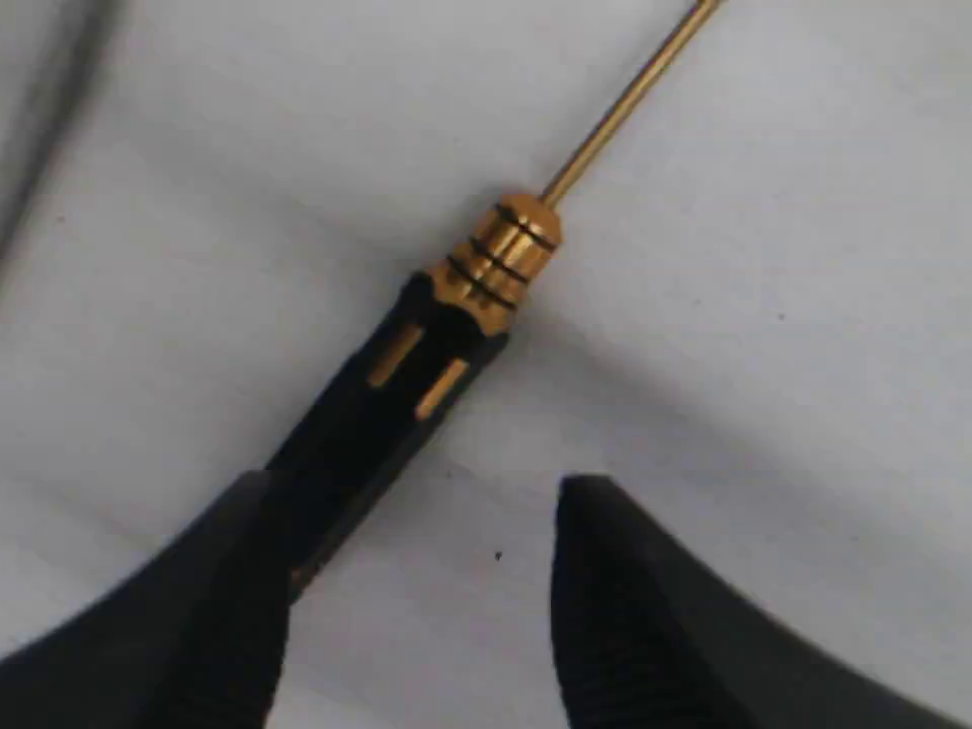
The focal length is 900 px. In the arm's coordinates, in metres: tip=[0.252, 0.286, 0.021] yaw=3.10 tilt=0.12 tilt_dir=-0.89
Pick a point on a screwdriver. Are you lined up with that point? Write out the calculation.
Screwdriver: at (415, 374)
Spot straight below the gripper: (437, 437)
Offset right in the image ≈ -0.004 m
Offset up in the image ≈ 0.016 m
Image right, in the arm's axes = (cos(yaw), sin(yaw)) = (cos(3.10), sin(3.10)) = (-0.999, 0.042)
Image up, in the arm's axes = (-sin(yaw), cos(yaw)) = (-0.042, -0.999)
Move = offset right · image right + offset up · image up = -0.004 · (-0.999, 0.042) + 0.016 · (-0.042, -0.999) = (0.003, -0.016) m
Goal = tip + move = (0.252, 0.286) + (0.003, -0.016) = (0.255, 0.270) m
Length of the move = √(0.003² + (-0.016)²) = 0.016 m
Lined up (within 0.02 m)? 0.016 < 0.02, so yes
